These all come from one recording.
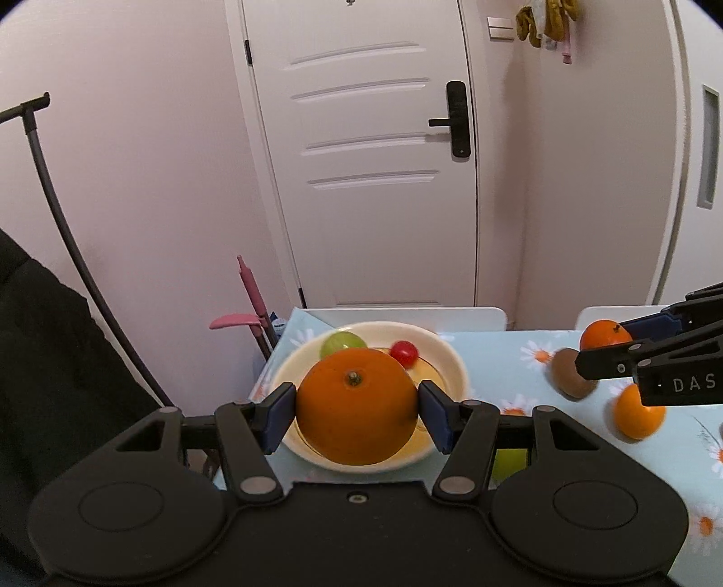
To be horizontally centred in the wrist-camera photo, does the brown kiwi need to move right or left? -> left
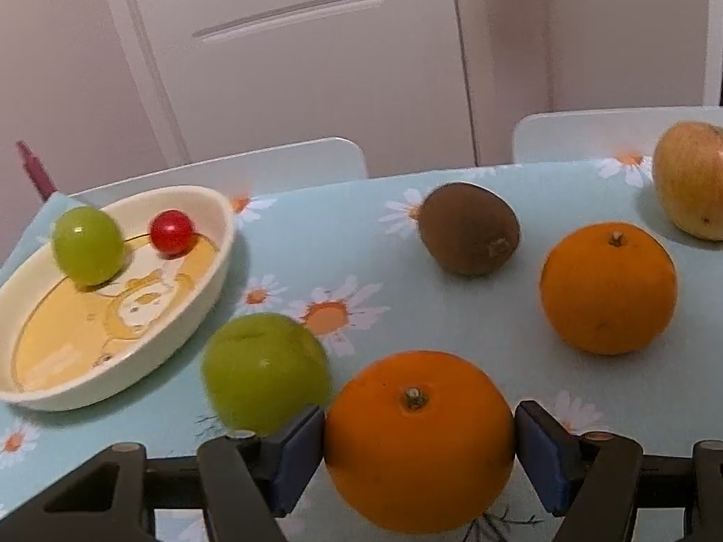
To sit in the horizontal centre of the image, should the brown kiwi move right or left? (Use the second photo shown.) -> left
